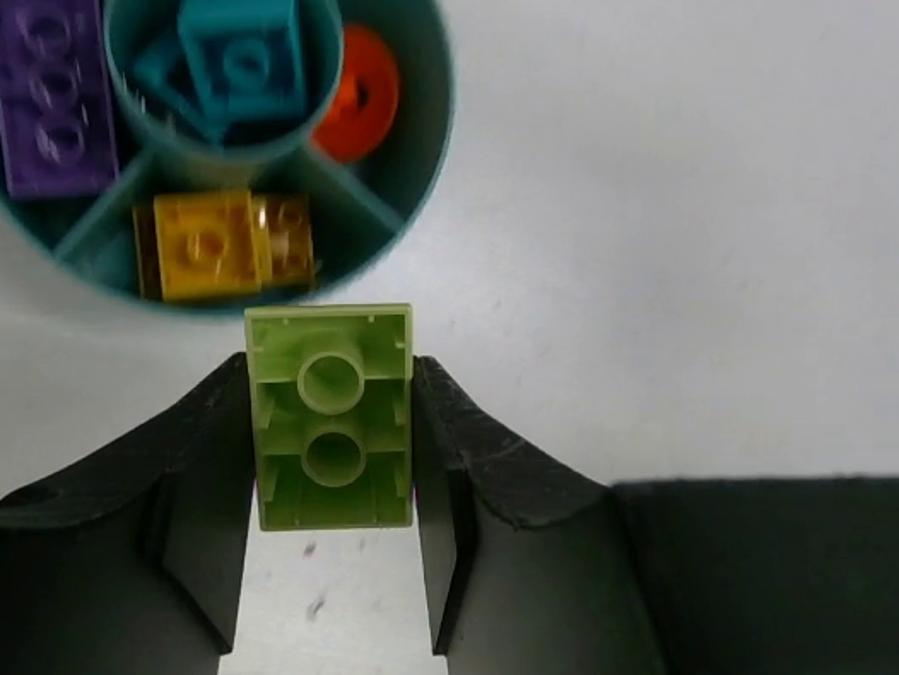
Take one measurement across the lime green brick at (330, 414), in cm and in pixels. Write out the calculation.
Real size ≈ 4.7 cm
Edge pixels: (327, 307), (335, 527)
Size in pixels = √((335 - 327)² + (527 - 307)²) = 220 px
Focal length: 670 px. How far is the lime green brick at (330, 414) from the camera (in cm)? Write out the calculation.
Distance from the camera = focal length · real size / size in pixels = 670 · 4.7 / 220 = 14.3 cm
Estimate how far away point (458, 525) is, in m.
0.071
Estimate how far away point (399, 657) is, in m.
0.314
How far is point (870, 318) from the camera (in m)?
0.392
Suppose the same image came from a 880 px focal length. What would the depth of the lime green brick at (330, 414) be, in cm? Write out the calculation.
Distance from the camera = focal length · real size / size in pixels = 880 · 4.7 / 220 = 18.8 cm
